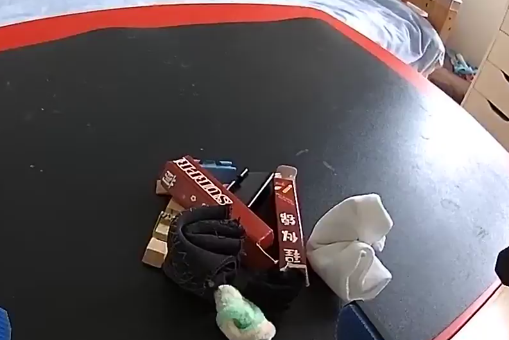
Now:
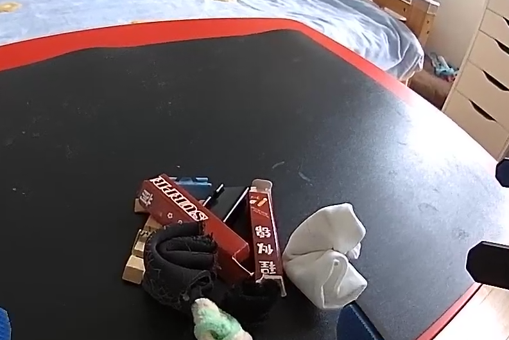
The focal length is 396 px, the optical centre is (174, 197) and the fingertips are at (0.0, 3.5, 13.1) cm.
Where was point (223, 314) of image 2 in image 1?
[246, 302]
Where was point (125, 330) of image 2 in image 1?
[143, 316]
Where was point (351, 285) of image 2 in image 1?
[376, 277]
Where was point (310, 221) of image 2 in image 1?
[336, 210]
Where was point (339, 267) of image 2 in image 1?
[366, 259]
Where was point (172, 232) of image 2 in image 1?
[198, 215]
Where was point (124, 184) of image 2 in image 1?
[145, 164]
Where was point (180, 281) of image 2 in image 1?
[206, 266]
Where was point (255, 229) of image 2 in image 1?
[280, 216]
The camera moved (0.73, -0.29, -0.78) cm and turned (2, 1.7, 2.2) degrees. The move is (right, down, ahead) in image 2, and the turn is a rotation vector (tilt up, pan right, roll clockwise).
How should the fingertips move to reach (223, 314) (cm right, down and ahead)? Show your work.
Same point in image 1: (246, 302)
Lens distortion: too large to triangulate
Depth: about 20.5 cm
Right of the camera: about 2.6 cm
Down from the camera: about 6.3 cm
From the fingertips = (right, down, depth) - fingertips = (2.6, 6.3, 20.5) - (0.0, 3.5, 13.1) = (2.6, 2.8, 7.4) cm
Between the fingers? no
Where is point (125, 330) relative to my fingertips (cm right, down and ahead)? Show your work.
Same point in image 1: (143, 316)
Lens distortion: too large to triangulate
Depth: about 21.0 cm
Right of the camera: about -2.7 cm
Down from the camera: about 7.4 cm
From the fingertips = (right, down, depth) - fingertips = (-2.7, 7.4, 21.0) - (0.0, 3.5, 13.1) = (-2.7, 3.9, 7.9) cm
Between the fingers? no
